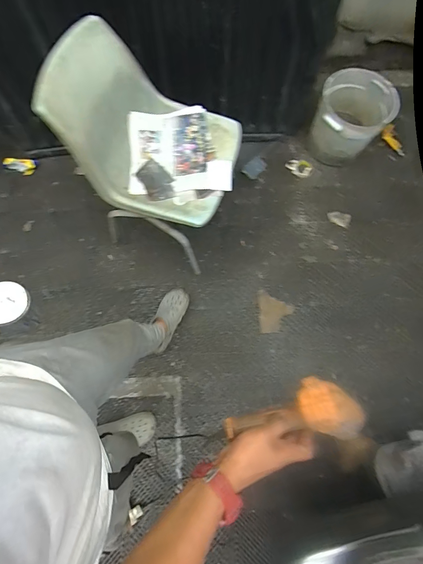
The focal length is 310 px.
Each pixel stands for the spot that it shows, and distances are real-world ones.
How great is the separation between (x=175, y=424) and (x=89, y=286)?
2.323ft

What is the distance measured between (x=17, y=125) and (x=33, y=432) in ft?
5.113

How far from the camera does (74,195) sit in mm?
1513

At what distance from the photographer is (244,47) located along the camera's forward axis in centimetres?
124.9

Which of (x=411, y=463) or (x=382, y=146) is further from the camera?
(x=382, y=146)

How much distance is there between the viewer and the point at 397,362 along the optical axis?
4.333 ft

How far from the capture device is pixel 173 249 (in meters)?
1.441

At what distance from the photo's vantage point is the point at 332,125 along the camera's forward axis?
132.6cm

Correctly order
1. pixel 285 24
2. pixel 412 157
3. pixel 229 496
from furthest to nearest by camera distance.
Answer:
pixel 412 157
pixel 285 24
pixel 229 496

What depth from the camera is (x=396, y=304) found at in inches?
53.84

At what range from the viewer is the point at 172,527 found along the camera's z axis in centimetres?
36.1

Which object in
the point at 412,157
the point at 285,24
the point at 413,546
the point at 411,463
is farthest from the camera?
the point at 412,157

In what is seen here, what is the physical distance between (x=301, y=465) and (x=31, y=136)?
73.06 inches

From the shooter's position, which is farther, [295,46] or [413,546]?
[295,46]

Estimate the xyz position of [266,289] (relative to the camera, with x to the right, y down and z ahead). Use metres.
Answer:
(0.251, 0.034, 1.423)

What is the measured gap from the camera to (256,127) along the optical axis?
1.534 metres

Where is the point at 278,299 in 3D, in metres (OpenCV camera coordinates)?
(0.303, 0.078, 1.412)

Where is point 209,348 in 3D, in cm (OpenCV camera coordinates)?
(-0.8, 28.8, 135.7)

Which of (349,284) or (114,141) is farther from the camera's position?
(349,284)

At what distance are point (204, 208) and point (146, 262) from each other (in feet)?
1.602

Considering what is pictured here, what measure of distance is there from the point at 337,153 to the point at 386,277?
610mm

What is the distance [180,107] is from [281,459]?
1.156m

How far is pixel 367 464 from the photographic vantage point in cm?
126.6
